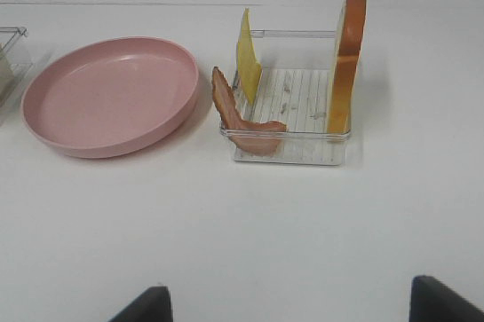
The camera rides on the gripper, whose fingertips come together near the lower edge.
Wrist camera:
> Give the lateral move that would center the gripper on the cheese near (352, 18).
7.1 cm right
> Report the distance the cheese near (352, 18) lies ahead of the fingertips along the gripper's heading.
34.5 cm
